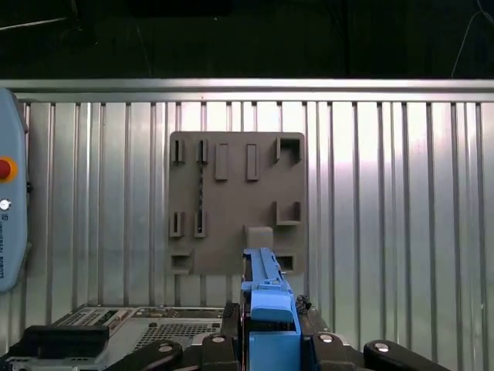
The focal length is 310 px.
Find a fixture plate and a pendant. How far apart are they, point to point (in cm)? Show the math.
Fixture plate: at (235, 200), depth ≈ 46.3 cm
Pendant: at (8, 194), depth ≈ 42.7 cm
Offset across the image ≈ 32.0 cm
Depth offset = 46.3 − 42.7 = 3.6 cm
Distance = √(offset across the image² + depth offset²) = √(32.0² + 3.6²) = 32.2 cm
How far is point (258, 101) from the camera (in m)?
0.477
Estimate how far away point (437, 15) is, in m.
1.341
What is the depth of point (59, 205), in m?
0.469
